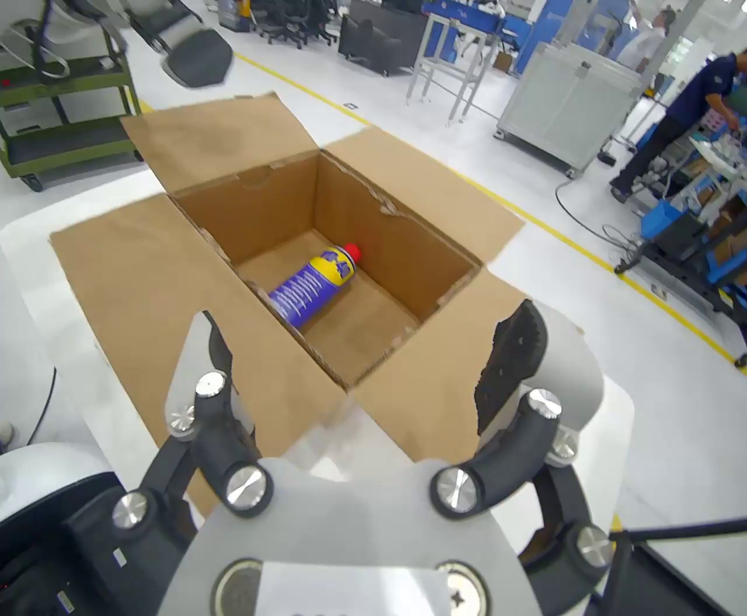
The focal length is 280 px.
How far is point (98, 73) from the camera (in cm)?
106.7
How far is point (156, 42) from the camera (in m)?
0.21
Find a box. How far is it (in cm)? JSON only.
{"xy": [373, 373], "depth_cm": 23.5}
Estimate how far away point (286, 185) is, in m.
0.42
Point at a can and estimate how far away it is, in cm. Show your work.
Position in the image: (316, 283)
Endpoints: (305, 264), (332, 298)
Span in the image = √((332 - 305)² + (298 - 264)²) = 43 px
Physical span ≈ 6.3 cm
Depth = focal length × physical span / span in the image = 280 × 6.3 / 43 = 41.0 cm
